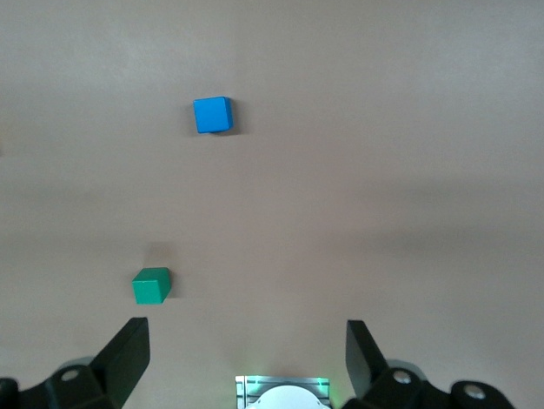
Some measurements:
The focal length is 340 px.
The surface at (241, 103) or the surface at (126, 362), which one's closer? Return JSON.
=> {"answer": "surface at (126, 362)"}
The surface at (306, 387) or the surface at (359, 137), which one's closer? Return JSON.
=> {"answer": "surface at (359, 137)"}
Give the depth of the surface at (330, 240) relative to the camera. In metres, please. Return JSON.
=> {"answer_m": 0.603}
